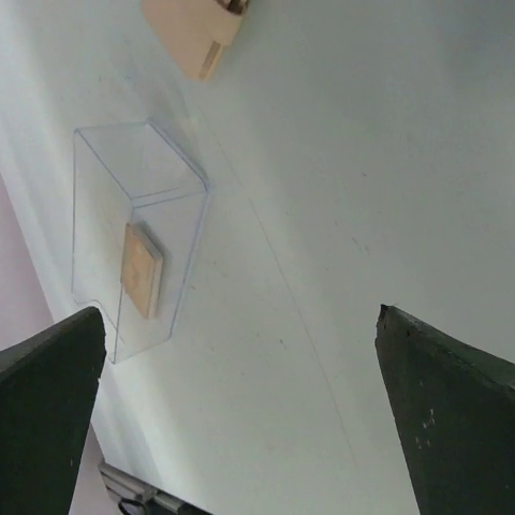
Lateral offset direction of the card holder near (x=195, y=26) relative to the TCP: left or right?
left

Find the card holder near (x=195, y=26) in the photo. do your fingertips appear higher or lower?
lower

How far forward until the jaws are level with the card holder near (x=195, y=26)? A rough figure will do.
8in

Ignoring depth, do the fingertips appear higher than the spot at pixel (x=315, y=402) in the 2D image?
yes

